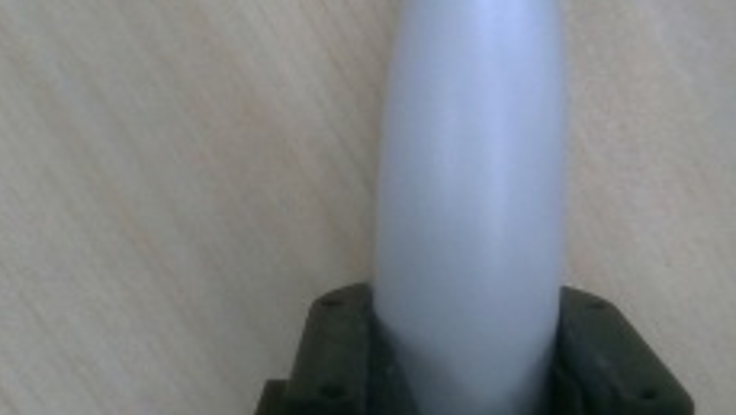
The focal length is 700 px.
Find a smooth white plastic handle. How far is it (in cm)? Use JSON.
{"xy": [474, 120], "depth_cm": 8.0}
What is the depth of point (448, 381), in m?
0.084
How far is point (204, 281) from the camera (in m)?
0.113
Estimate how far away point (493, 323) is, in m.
0.083
